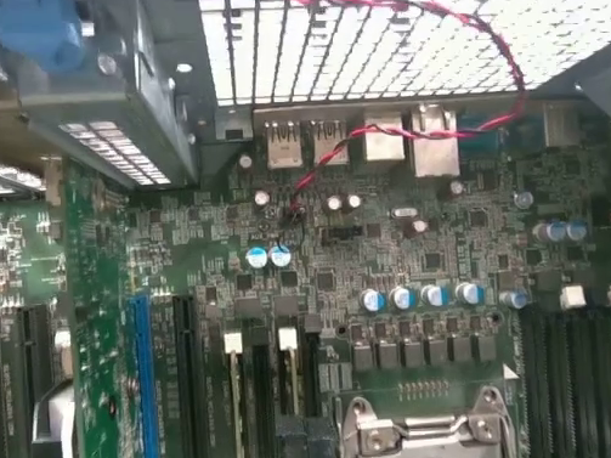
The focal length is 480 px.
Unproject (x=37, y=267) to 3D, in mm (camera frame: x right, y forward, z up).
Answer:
(-109, 187, -16)

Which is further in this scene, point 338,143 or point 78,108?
point 338,143

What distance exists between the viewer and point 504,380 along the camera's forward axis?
0.677 ft

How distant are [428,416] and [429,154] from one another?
0.350 feet

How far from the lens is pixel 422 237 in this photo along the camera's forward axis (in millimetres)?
207

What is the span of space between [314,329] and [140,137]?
0.099 m

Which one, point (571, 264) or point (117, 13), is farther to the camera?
point (571, 264)

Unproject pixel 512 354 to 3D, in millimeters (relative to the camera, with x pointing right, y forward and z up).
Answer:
(88, 208, -54)

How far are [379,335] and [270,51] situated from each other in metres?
0.124

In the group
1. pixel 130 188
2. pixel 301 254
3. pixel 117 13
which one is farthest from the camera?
pixel 301 254

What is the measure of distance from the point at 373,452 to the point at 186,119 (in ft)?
0.483

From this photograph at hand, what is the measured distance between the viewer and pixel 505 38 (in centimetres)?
13.0

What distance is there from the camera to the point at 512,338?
0.684 feet

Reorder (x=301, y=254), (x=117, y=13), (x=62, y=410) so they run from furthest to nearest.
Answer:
(x=301, y=254), (x=62, y=410), (x=117, y=13)

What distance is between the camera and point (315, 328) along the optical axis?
18.3 cm

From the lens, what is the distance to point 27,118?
9.6cm

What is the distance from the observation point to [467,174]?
0.693 feet

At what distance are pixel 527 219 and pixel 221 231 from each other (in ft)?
0.429

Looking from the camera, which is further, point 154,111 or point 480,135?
point 480,135

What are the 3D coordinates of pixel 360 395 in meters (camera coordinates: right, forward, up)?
(0.023, 0.199, -0.069)

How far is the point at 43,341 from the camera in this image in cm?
18.1

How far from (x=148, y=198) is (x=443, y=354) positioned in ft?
0.448

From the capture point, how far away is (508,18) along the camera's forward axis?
0.389 feet
